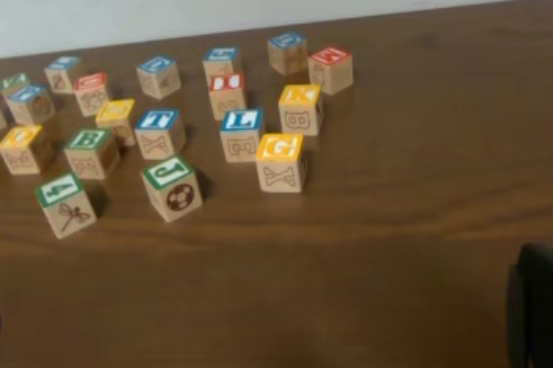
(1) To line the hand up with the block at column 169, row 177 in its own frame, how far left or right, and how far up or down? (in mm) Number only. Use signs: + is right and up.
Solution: (-49, -110)
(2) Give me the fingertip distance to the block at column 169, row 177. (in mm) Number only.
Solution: 257
